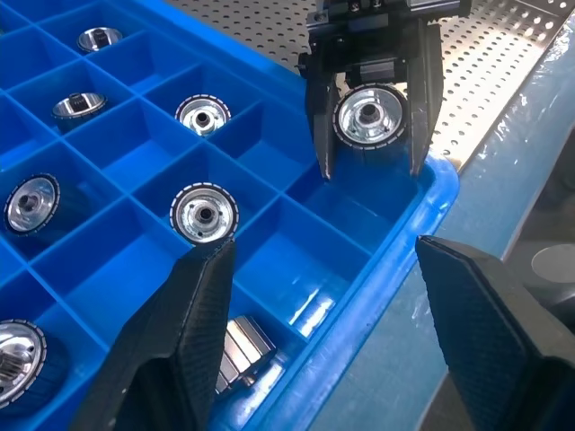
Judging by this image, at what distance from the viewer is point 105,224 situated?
17.7cm

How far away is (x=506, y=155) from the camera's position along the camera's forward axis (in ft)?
0.93

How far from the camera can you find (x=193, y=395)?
6.6 centimetres

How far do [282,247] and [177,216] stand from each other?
6.1cm

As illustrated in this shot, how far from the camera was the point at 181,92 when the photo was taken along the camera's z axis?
24.2 centimetres

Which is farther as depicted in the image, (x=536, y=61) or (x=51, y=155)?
(x=536, y=61)

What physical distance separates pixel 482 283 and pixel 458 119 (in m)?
0.27

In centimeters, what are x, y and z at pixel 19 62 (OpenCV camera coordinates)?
(-19.0, -11.2, 24.9)

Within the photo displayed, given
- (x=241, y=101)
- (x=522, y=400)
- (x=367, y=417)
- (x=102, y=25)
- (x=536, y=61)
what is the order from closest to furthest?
(x=522, y=400), (x=367, y=417), (x=241, y=101), (x=102, y=25), (x=536, y=61)

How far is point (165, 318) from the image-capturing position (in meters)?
0.07

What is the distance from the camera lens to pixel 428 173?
0.19m

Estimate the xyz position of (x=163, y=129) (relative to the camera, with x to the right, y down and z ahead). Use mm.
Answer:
(-78, -57, 224)

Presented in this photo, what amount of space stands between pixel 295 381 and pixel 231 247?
61mm

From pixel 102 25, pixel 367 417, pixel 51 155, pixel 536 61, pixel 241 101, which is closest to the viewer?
pixel 367 417

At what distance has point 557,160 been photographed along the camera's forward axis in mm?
285

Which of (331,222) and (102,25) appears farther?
(102,25)

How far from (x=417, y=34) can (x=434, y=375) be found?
6.79 inches

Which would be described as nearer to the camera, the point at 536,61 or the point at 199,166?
the point at 199,166

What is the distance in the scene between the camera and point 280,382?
126 millimetres

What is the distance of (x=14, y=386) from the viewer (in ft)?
0.46

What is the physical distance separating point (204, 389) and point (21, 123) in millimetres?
234

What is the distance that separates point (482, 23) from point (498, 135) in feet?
0.69

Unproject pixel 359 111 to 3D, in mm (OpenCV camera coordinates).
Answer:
(37, -54, 177)
